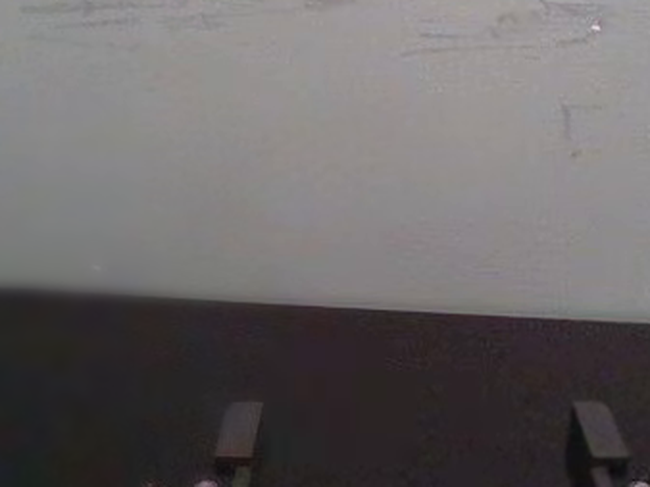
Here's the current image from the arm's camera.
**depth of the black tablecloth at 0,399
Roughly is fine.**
The black tablecloth at 0,399 lies at roughly 365 millimetres from the camera.

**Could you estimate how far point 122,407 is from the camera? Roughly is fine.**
The scene depth at point 122,407 is 357 millimetres.

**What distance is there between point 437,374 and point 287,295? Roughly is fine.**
A string stretched from point 437,374 to point 287,295 would measure 104 millimetres.

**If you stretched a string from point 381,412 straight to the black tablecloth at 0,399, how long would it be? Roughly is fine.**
Taking depth into account, point 381,412 and the black tablecloth at 0,399 are 175 millimetres apart.

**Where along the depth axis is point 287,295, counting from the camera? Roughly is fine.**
From the viewpoint of this photo, point 287,295 is 426 millimetres away.

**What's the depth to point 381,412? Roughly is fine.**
From the lens, point 381,412 is about 343 millimetres away.

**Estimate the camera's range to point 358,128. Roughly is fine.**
Point 358,128 is at a depth of 368 millimetres.

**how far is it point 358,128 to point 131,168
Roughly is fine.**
The distance separating point 358,128 and point 131,168 is roughly 124 millimetres.

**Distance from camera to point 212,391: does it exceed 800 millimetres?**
no

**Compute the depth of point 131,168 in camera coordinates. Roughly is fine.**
The depth of point 131,168 is 405 millimetres.

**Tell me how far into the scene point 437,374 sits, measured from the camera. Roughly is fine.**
In camera coordinates, point 437,374 has a depth of 360 millimetres.

